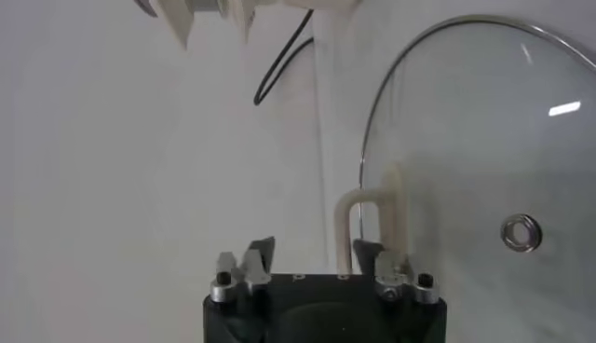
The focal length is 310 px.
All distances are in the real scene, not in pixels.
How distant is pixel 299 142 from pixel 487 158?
422 mm

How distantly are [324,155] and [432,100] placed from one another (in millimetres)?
337

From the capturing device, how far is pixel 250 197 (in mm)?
553

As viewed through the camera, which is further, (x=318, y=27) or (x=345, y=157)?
(x=318, y=27)

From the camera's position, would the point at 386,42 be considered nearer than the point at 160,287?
Yes

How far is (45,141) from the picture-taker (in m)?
0.518

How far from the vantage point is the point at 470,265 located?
175 mm

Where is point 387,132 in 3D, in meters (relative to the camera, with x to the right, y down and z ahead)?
(0.080, -0.036, 0.276)

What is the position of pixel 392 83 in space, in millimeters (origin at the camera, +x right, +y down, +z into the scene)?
(80, -76, 261)

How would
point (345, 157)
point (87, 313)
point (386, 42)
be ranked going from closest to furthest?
point (386, 42) → point (345, 157) → point (87, 313)

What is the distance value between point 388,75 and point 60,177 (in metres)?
0.558

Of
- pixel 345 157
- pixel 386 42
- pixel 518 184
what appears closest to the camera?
pixel 518 184

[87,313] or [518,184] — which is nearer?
[518,184]

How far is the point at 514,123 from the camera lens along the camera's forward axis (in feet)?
0.464

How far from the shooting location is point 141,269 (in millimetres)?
529

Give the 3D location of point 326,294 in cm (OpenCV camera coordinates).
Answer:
(1.3, 5.9, 14.9)

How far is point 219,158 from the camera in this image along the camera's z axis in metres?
0.550

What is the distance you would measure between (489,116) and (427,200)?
0.076 meters

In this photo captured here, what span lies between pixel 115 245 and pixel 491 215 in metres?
0.568

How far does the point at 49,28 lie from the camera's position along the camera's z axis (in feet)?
1.691

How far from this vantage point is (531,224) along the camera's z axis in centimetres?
13.4

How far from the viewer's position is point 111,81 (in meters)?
0.530

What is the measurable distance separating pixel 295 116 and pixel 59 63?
0.415 meters
